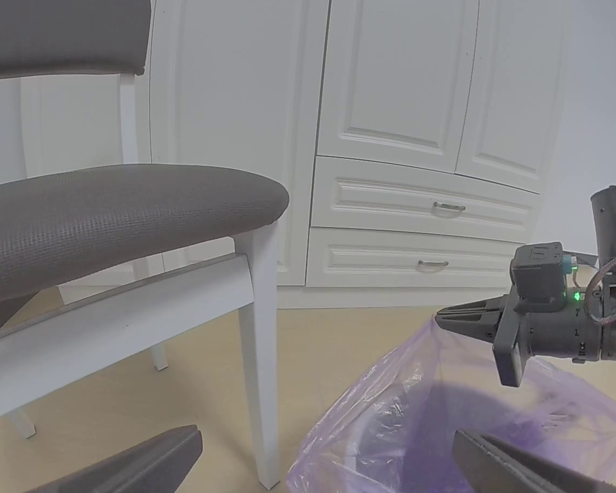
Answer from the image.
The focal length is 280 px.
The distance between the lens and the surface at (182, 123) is 621 millimetres.
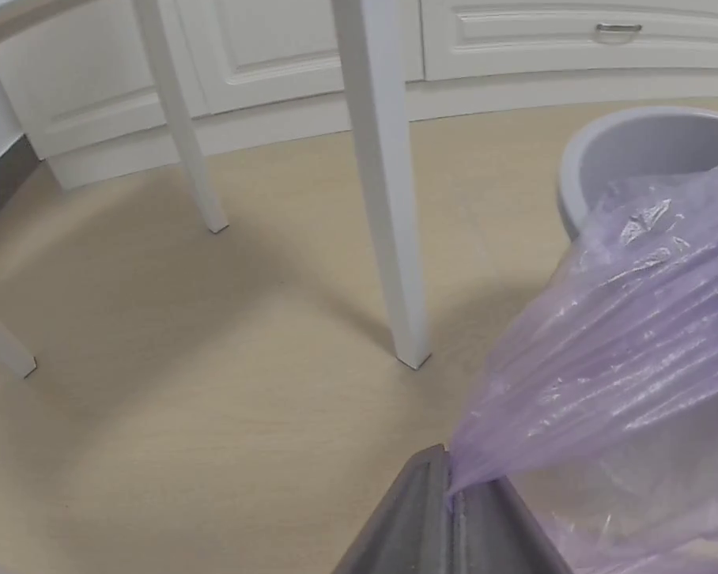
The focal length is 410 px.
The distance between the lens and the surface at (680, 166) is 219 millimetres.
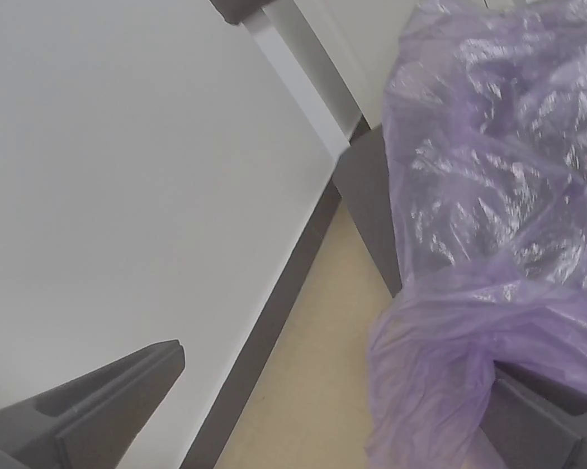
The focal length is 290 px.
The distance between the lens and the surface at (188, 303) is 610 millimetres.
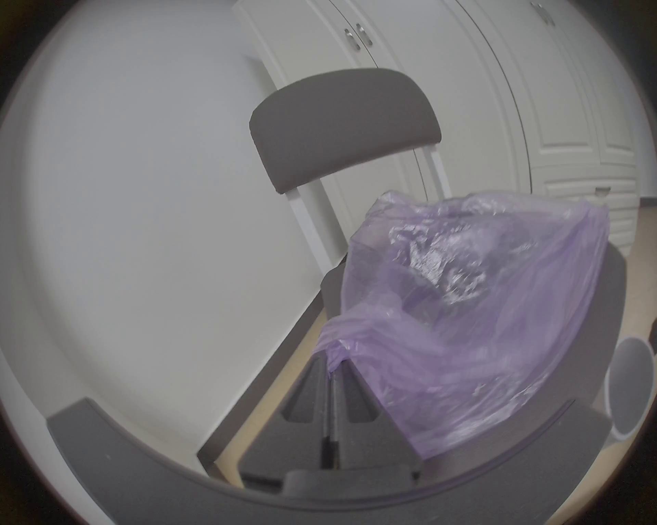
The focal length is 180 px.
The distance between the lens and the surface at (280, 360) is 702 millimetres.
